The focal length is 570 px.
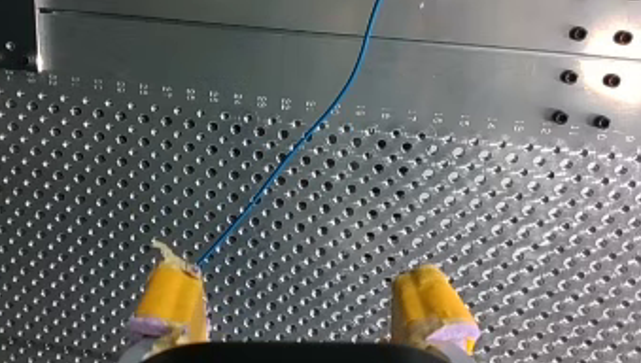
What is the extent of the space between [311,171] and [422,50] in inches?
5.05

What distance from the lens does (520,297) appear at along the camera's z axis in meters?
0.483

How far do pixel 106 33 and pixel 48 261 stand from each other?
0.224 meters

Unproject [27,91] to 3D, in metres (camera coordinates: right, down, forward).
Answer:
(-0.250, -0.077, 0.478)

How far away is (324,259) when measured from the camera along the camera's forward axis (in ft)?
1.619

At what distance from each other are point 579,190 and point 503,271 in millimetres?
87

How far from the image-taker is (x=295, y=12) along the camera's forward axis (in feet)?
1.431

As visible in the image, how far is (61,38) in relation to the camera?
0.462 meters

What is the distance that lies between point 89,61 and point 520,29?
13.26 inches

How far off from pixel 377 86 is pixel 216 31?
0.133 meters

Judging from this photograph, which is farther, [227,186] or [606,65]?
[227,186]

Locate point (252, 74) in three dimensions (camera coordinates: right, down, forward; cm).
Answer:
(-5.4, -8.5, 45.4)

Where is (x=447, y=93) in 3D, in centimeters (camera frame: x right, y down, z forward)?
(9.6, -6.7, 44.2)

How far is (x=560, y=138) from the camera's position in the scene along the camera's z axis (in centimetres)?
44.3

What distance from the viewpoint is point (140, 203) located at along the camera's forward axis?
497 mm

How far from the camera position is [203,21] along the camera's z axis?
1.462ft

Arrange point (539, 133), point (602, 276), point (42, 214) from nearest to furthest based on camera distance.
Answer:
point (539, 133)
point (602, 276)
point (42, 214)

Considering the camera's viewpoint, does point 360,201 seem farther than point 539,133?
Yes

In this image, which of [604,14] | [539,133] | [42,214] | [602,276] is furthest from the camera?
[42,214]

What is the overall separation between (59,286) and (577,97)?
477mm

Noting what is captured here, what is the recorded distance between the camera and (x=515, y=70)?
1.417ft

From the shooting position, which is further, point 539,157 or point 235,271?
point 235,271

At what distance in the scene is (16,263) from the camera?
1.738ft
